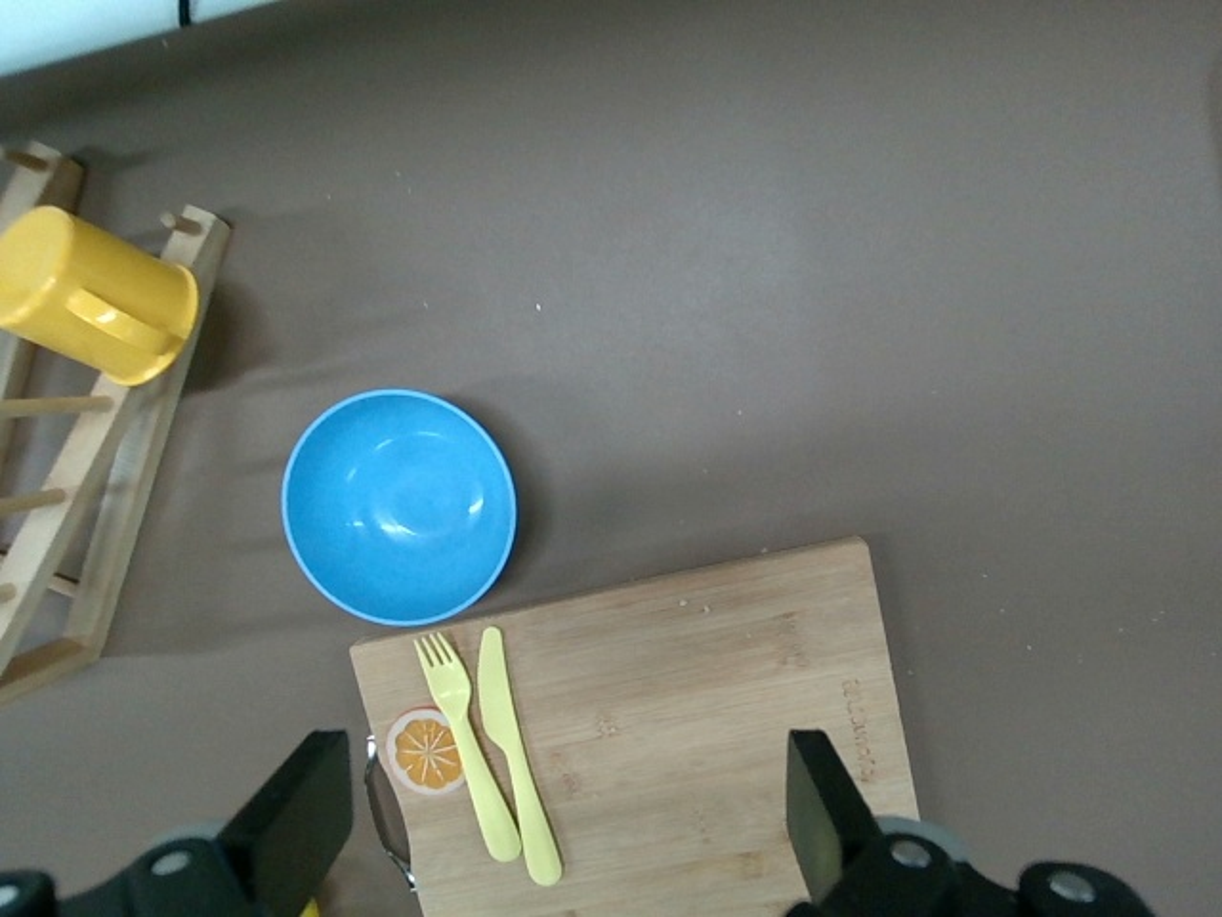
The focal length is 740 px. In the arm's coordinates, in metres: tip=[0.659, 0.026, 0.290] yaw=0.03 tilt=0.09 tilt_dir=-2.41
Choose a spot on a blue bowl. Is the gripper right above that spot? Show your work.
Blue bowl: at (396, 497)
Going straight down, the gripper lands at: (636, 494)
Offset right in the image ~ -0.147 m
Offset up in the image ~ 0.001 m
Image right, in the arm's axes = (cos(yaw), sin(yaw)) = (cos(0.03), sin(0.03)) = (1.000, 0.030)
Image up, in the arm's axes = (-sin(yaw), cos(yaw)) = (-0.030, 1.000)
Move = offset right * image right + offset up * image up = -0.147 * (1.000, 0.030) + 0.001 * (-0.030, 1.000) = (-0.147, -0.003) m
Goal = tip + move = (0.659, 0.026) + (-0.147, -0.003) = (0.512, 0.023) m
Length of the move = sqrt((-0.147)**2 + (-0.003)**2) = 0.147 m
Lined up (within 0.02 m)? 0.147 >= 0.02, so no
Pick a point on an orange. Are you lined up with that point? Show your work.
Orange: at (422, 753)
Going straight down, the gripper lands at: (636, 494)
Offset right in the image ~ -0.136 m
Offset up in the image ~ -0.162 m
Image right, in the arm's axes = (cos(yaw), sin(yaw)) = (cos(0.03), sin(0.03)) = (1.000, 0.030)
Image up, in the arm's axes = (-sin(yaw), cos(yaw)) = (-0.030, 1.000)
Move = offset right * image right + offset up * image up = -0.136 * (1.000, 0.030) + (-0.162) * (-0.030, 1.000) = (-0.131, -0.166) m
Goal = tip + move = (0.659, 0.026) + (-0.131, -0.166) = (0.528, -0.140) m
Length of the move = sqrt((-0.131)**2 + (-0.166)**2) = 0.211 m
Lined up (within 0.02 m)? 0.211 >= 0.02, so no
